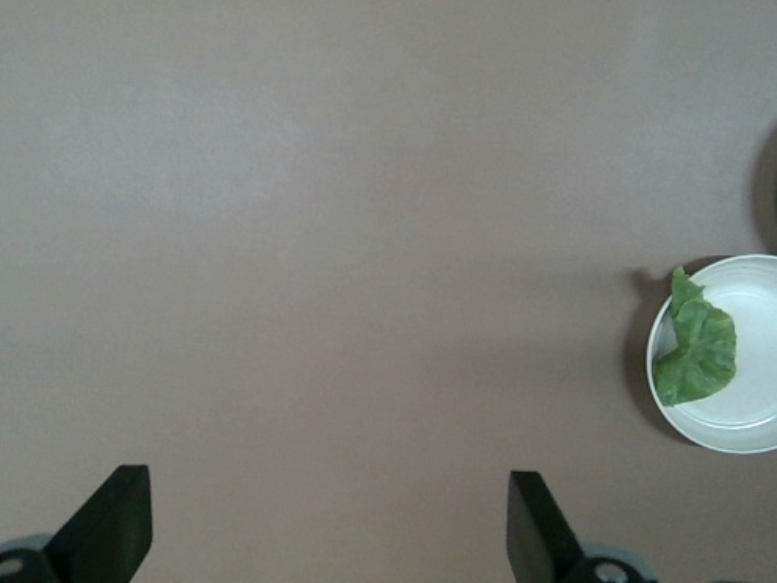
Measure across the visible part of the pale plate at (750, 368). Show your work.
True span ≈ 19.8 cm
Edges: (750, 256), (750, 452)
Span in the image = 452 − 256 = 196 px
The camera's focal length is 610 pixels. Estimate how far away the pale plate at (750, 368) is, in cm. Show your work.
Depth = focal length × true span / span in the image = 610 × 19.8 / 196 = 61.6 cm
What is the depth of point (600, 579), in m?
0.104
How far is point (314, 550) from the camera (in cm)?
65.0
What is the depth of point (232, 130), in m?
0.603
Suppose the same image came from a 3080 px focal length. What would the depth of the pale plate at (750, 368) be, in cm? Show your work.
Depth = focal length × true span / span in the image = 3080 × 19.8 / 196 = 311.1 cm
